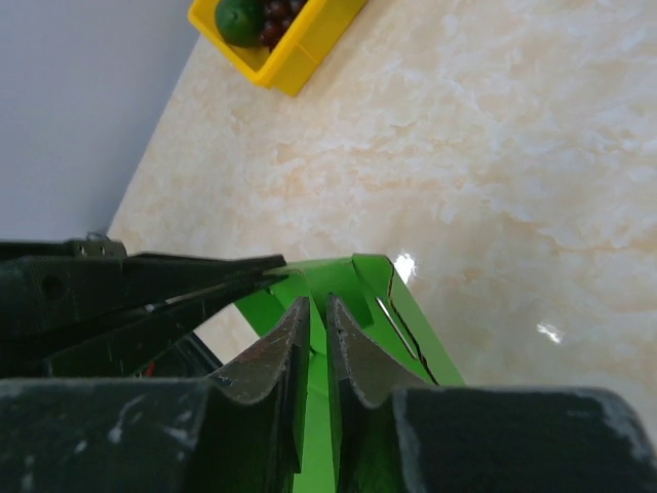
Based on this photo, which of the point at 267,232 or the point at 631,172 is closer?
the point at 631,172

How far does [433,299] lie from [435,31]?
26.0 centimetres

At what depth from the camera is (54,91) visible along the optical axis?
0.598 m

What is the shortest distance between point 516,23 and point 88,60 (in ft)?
1.972

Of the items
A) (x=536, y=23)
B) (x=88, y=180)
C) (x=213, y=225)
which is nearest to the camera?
(x=536, y=23)

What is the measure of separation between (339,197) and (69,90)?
49.4 cm

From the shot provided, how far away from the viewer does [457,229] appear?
0.328 meters

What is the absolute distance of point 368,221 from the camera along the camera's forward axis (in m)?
0.380

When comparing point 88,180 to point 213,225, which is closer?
point 213,225

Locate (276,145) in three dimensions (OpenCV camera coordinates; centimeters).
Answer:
(-6.2, -12.5, 48.3)

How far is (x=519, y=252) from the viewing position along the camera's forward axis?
295 millimetres

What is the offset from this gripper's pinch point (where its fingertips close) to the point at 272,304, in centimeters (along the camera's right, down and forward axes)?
(-3.4, 1.6, 12.1)

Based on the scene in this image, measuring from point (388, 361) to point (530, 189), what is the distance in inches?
10.40

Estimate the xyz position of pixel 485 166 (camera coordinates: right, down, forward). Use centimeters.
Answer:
(12.8, -6.8, 32.6)

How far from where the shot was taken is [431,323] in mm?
322

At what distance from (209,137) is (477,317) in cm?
44.4

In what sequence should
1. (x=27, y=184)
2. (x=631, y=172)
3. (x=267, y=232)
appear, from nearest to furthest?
(x=631, y=172)
(x=267, y=232)
(x=27, y=184)

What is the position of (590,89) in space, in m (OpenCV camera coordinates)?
(0.194, -0.118, 0.293)

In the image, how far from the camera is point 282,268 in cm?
19.7

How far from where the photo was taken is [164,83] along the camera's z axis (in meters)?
0.694

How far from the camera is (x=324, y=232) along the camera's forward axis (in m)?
0.407

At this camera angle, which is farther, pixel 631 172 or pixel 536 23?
pixel 536 23

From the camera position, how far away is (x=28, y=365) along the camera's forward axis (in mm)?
117

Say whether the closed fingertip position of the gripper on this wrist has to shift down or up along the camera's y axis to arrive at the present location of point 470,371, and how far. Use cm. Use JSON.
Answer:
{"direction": "down", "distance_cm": 6.9}

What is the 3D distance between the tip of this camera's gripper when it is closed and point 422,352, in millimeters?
49

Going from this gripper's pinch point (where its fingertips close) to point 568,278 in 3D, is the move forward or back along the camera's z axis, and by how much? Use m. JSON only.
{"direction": "forward", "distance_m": 0.124}

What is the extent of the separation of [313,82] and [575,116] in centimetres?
28.4
